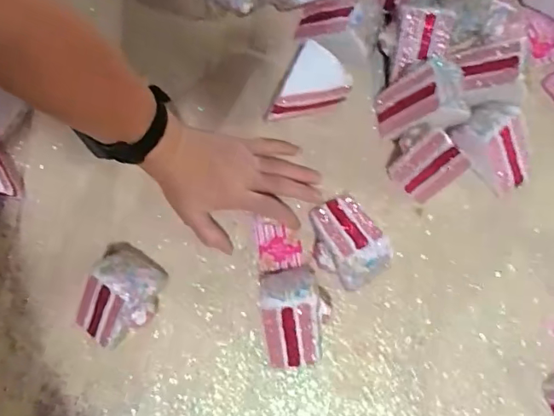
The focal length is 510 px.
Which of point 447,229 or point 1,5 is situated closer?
point 1,5

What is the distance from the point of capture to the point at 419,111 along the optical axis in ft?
1.571

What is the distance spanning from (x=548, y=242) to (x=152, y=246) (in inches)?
15.93

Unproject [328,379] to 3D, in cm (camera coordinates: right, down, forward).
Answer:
(5.1, 16.9, 49.7)

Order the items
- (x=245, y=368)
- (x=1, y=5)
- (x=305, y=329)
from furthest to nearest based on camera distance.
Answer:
1. (x=245, y=368)
2. (x=305, y=329)
3. (x=1, y=5)

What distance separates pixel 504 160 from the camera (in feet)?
1.599

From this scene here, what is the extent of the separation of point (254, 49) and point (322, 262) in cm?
24.5

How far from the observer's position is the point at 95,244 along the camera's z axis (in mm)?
515

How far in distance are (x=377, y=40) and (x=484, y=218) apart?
8.51 inches

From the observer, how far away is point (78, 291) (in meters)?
0.508

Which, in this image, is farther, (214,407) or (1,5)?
(214,407)

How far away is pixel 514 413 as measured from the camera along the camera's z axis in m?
0.491

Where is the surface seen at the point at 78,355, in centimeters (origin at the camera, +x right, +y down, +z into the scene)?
(-19.5, 14.5, 49.7)

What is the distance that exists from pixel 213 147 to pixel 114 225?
0.130m

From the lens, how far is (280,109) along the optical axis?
480 millimetres

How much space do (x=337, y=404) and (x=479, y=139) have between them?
289 mm

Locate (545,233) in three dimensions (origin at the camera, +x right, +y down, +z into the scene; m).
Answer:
(0.275, 0.026, 0.517)

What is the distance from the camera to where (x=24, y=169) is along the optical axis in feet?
1.729

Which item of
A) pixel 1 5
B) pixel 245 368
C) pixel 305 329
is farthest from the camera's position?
pixel 245 368

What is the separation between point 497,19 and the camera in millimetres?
518

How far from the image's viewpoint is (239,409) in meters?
0.493

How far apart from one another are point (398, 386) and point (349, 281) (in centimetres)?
12.7
